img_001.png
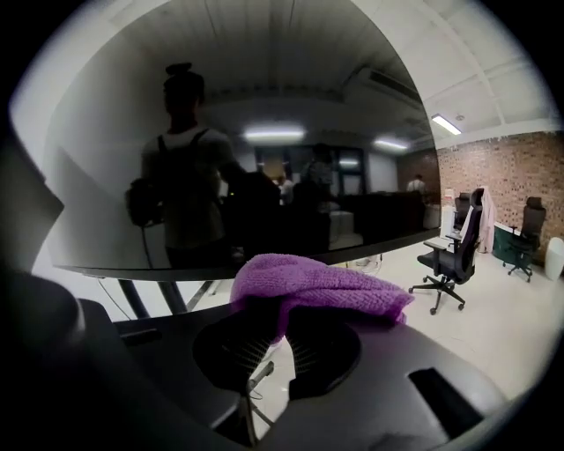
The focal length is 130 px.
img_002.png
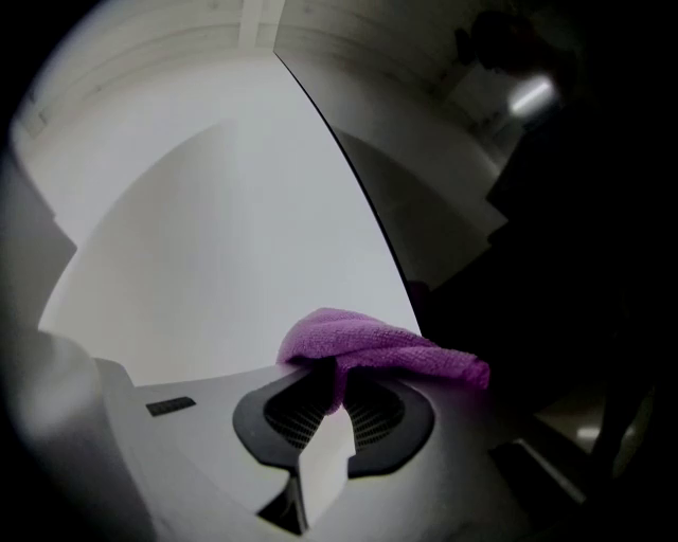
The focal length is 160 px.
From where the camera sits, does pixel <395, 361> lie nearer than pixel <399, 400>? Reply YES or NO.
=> NO
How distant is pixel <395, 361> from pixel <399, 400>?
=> about 2.5 centimetres
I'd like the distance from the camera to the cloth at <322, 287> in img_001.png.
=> about 8.2 centimetres
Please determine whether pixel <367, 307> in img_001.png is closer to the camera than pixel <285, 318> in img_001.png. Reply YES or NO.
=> YES
